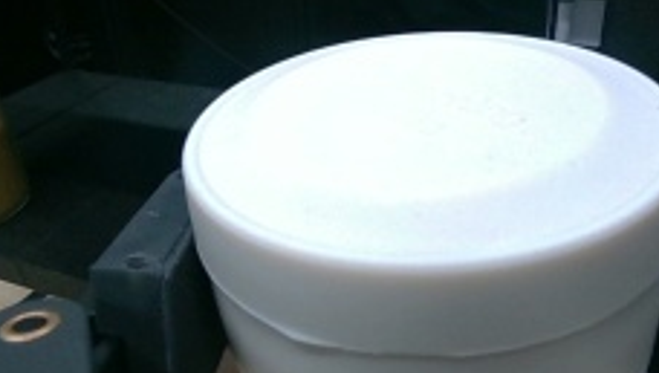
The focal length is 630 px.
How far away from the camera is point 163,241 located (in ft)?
0.25

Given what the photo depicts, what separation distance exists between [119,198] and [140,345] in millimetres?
273

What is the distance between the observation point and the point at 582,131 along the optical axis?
6.9 centimetres

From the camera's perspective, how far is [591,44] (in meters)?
1.86

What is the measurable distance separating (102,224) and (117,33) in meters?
1.48

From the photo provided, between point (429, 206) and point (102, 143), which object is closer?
point (429, 206)

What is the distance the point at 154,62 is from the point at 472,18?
0.99m

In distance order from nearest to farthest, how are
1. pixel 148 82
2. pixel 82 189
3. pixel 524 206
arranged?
pixel 524 206 → pixel 82 189 → pixel 148 82

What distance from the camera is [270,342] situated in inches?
2.70

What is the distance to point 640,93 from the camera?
7.4cm

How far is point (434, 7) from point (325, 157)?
200.8cm

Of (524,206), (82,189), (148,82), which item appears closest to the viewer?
(524,206)

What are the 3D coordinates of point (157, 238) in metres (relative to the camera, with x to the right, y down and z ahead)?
(-0.021, 0.006, 0.078)

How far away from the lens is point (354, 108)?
0.256 feet

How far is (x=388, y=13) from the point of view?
193.3 centimetres

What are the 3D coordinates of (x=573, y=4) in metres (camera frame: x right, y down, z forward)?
(0.730, -0.544, 1.815)

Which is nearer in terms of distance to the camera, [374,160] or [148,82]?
[374,160]

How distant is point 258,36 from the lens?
6.116ft

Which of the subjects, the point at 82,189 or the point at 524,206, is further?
the point at 82,189

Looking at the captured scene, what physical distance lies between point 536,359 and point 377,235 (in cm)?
2.0

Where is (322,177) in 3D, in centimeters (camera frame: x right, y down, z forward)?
(-0.1, -0.1, 6.6)

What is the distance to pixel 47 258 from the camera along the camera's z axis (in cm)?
29.1
